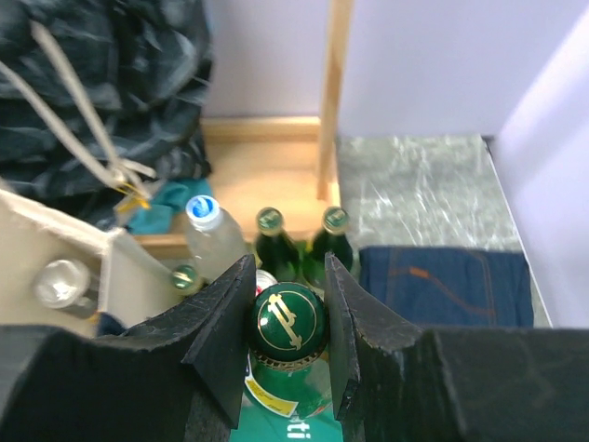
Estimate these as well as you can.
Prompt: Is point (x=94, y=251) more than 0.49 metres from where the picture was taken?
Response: no

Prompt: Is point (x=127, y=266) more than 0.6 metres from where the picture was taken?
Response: no

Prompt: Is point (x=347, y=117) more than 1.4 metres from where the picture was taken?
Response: no

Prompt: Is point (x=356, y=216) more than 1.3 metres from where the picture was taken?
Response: no

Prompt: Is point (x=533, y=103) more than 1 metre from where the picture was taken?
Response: no

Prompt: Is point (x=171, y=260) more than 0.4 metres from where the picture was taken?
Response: yes

